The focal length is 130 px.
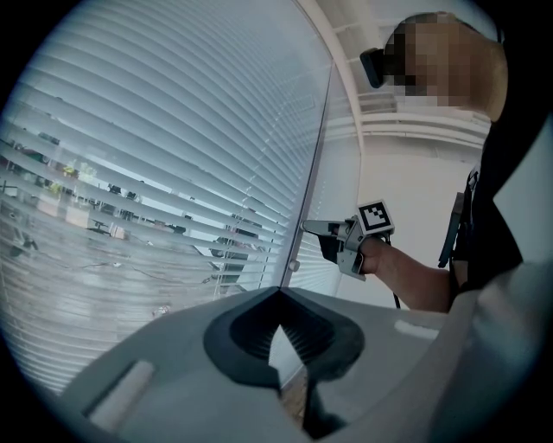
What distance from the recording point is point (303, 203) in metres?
0.37

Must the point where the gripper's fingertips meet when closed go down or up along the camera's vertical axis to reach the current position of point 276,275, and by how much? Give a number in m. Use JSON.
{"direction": "down", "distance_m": 0.096}

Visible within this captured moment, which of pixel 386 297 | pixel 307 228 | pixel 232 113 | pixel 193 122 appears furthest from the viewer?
pixel 386 297

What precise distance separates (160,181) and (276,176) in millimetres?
233

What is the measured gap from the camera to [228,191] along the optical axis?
216mm

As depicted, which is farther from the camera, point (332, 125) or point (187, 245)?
point (332, 125)

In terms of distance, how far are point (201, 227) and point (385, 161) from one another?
2198mm

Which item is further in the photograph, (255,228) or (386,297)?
(386,297)

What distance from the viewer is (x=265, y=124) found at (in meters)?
0.25

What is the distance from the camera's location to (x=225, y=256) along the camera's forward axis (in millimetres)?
231

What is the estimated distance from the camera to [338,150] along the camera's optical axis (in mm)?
692

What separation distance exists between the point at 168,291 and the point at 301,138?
48.5 centimetres

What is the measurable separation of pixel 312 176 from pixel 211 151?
299 millimetres

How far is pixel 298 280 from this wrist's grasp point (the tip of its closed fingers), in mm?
403

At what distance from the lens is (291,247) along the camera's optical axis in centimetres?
35.3

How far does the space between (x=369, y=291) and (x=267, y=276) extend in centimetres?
139.7

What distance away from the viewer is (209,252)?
0.20 metres

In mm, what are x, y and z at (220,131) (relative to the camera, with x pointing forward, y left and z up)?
(183, 96, 149)

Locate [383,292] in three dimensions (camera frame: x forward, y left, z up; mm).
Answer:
(1049, -1099, -742)

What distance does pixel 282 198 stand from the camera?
33.2cm

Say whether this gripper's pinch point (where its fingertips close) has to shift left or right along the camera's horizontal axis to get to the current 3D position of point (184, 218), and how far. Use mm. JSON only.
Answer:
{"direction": "left", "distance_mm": 144}

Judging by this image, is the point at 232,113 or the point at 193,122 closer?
the point at 193,122

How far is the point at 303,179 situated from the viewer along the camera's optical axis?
0.38m

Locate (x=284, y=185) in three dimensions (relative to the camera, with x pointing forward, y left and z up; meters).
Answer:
(0.331, -0.017, 0.093)

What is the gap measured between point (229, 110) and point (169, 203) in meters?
0.19

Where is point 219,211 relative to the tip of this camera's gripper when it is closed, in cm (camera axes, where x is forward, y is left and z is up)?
(9.9, 10.8, 7.0)

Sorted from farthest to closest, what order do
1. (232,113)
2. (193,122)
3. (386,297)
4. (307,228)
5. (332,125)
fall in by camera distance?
(386,297)
(332,125)
(307,228)
(232,113)
(193,122)
